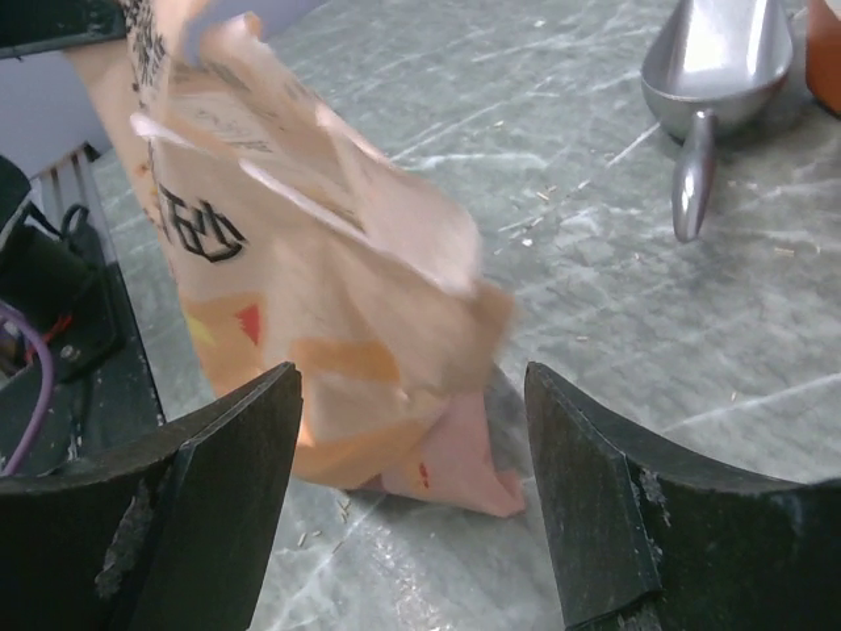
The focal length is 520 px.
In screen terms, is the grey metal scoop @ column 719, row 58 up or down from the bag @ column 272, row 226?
up
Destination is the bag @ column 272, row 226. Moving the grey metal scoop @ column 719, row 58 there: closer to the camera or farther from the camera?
closer
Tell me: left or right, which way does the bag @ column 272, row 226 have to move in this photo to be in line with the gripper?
right
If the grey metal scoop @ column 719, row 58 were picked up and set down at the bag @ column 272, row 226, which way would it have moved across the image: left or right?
left
